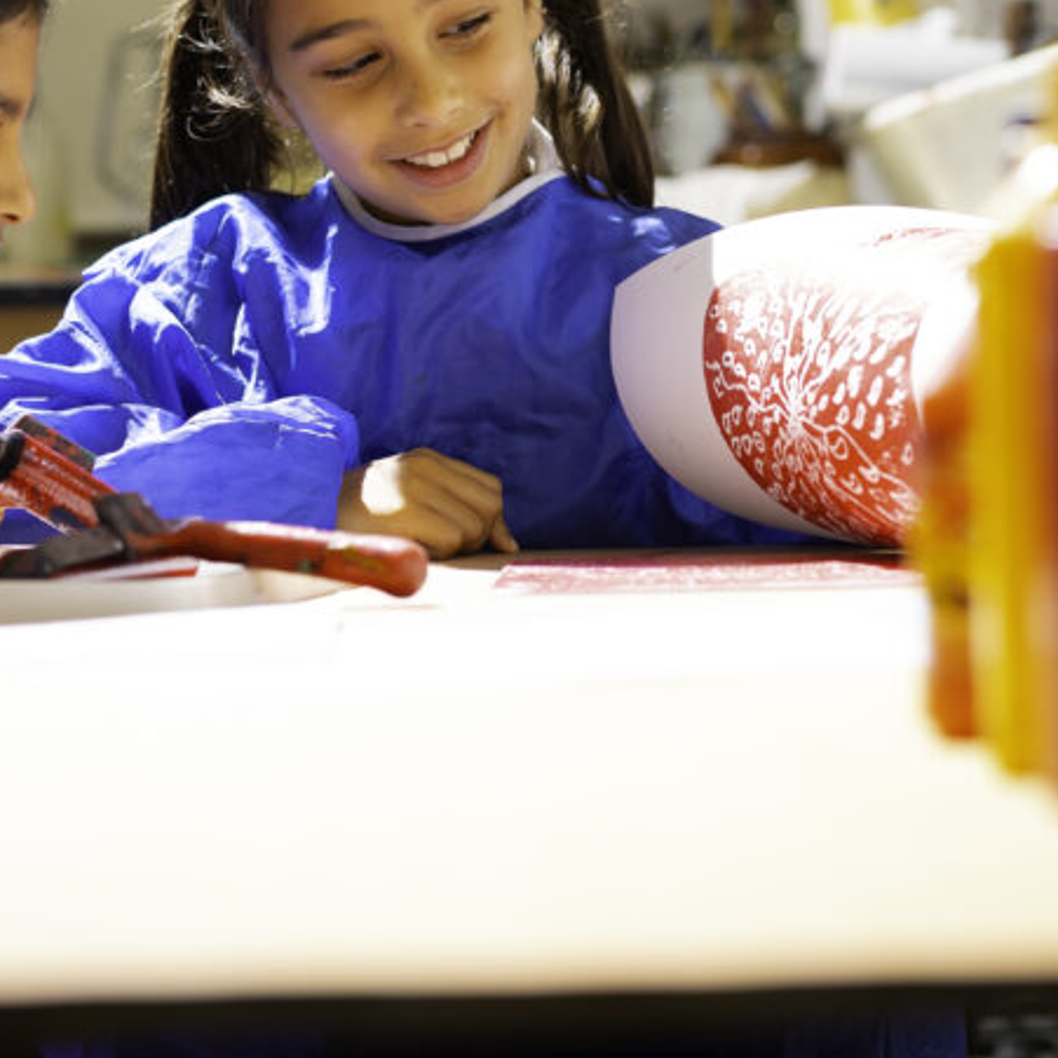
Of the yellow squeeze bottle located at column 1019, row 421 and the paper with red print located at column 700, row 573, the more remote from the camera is the paper with red print.
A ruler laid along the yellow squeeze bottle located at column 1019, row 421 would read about 0.20 meters.
